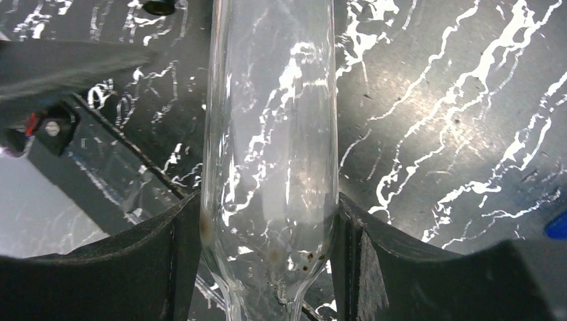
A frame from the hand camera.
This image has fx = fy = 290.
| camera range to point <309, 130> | 11.2 centimetres |
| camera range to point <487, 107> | 23.7 centimetres |
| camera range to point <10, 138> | 40.3 centimetres |
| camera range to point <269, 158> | 10.8 centimetres |
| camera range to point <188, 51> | 31.5 centimetres |
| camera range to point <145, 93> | 33.9 centimetres |
